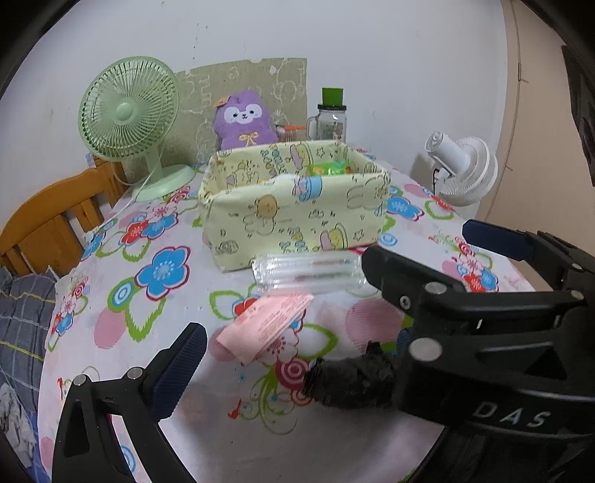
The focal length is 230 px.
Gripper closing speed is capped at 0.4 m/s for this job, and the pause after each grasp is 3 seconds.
Next, the distance between point (x=377, y=75) and the pink paper packet located at (x=266, y=325).
0.768 m.

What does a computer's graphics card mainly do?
Renders images for the display

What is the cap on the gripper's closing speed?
The gripper's closing speed is capped at 0.4 m/s.

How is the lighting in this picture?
Fairly even indoor light

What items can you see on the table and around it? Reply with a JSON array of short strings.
["green fan", "white fan", "purple plush toy", "clear bottle with green lid", "cream patterned fabric bin", "clear plastic package", "pink packet", "crumpled black item", "floral tablecloth", "wooden headboard or chair back", "black gripper"]

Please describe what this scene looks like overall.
A table with a colourful floral cloth stands against a pale wall, holding a cream patterned bin, a purple plush toy, a bottle and two fans. A pink packet, a clear plastic package and a crumpled black item lie in front of the bin. Black gripper parts reach in from the bottom and the right.

